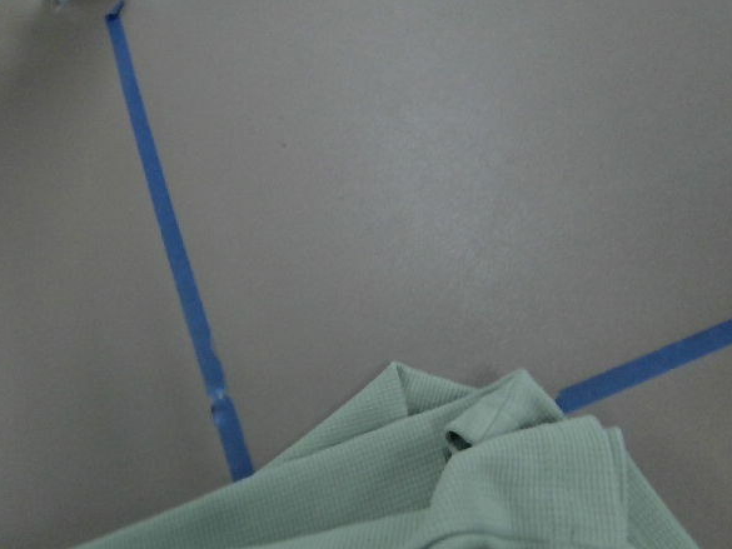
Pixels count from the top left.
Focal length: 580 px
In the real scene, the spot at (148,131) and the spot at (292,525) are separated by 9.3 inches, point to point.
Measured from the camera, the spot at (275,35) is 14.4 inches away.
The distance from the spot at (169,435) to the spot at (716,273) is 10.0 inches.
